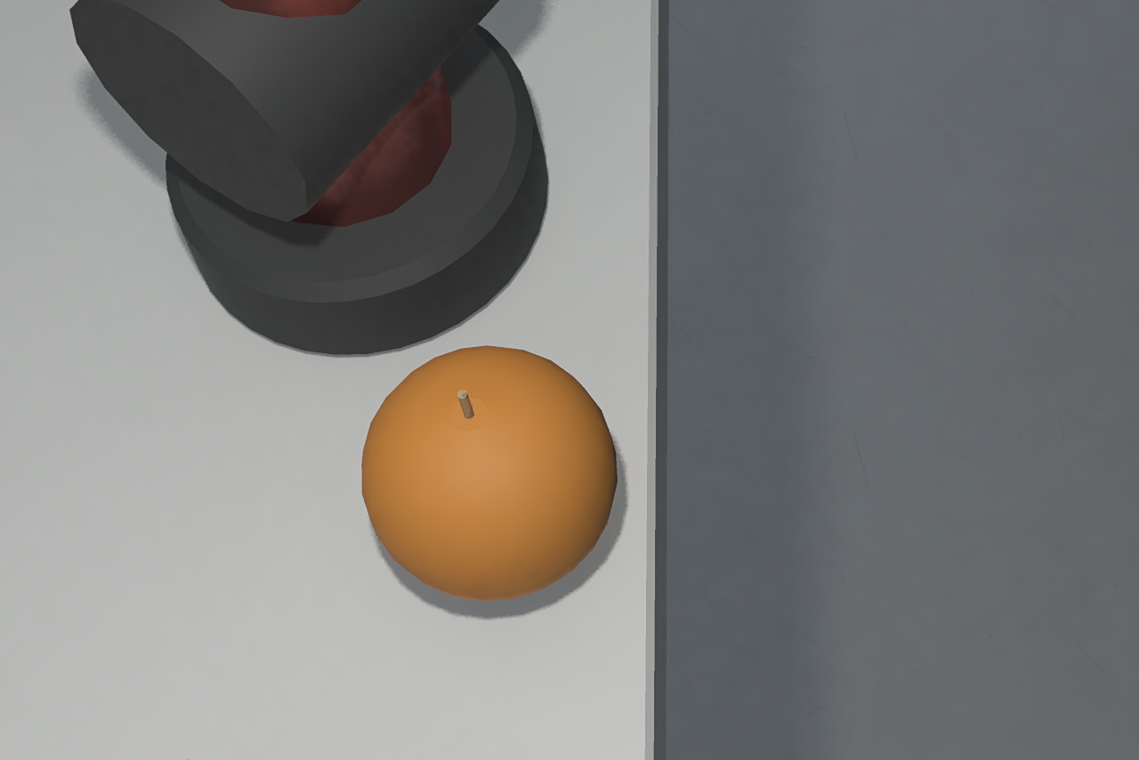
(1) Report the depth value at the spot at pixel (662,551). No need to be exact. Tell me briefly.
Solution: Depth: 83 cm.
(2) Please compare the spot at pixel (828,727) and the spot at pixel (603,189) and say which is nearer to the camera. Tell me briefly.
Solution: That would be the spot at pixel (603,189).
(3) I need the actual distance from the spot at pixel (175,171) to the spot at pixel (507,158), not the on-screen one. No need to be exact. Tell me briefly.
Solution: Estimated: 9 cm.
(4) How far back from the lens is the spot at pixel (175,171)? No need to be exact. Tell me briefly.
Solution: Around 85 cm.
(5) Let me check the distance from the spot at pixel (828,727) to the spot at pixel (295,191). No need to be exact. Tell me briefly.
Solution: I'd say 103 cm.
